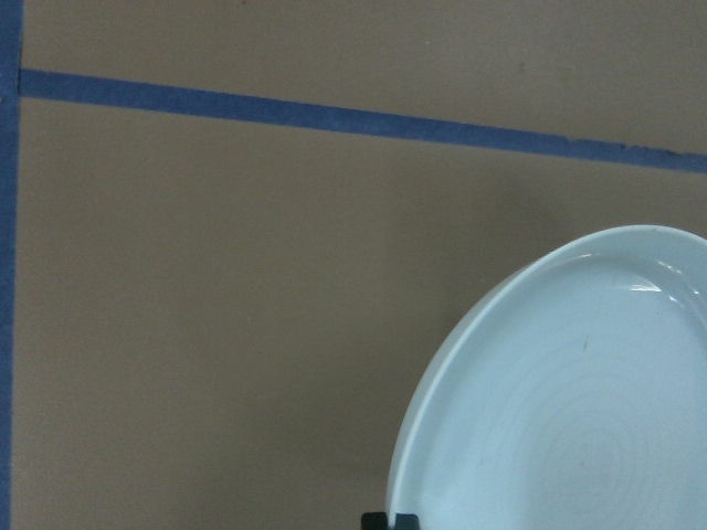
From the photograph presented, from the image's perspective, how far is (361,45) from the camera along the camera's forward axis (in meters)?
0.21

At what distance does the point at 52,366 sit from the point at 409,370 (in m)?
0.14

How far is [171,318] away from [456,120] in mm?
147

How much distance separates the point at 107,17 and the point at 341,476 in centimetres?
20.7

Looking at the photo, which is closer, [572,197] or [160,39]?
[160,39]

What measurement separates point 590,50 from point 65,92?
22.4 cm

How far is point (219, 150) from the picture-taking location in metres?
0.20

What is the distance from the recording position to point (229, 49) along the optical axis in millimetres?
202

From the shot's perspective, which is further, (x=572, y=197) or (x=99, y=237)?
(x=572, y=197)

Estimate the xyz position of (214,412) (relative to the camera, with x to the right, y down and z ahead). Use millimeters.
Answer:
(-57, 57, 214)

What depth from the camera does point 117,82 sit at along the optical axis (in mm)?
194

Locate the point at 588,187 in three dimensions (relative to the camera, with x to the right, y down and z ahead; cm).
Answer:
(11.2, -4.2, 24.8)

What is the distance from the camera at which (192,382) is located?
211mm

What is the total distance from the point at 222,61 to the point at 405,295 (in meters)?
0.12

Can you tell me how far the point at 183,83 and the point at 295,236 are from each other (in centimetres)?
7.3

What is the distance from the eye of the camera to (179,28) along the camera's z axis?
19.7 centimetres

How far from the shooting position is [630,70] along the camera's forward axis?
0.25 m

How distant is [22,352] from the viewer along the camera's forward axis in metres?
0.19

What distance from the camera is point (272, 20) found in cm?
20.5

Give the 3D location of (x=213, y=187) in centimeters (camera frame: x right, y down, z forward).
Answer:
(-5.5, -3.5, 20.6)
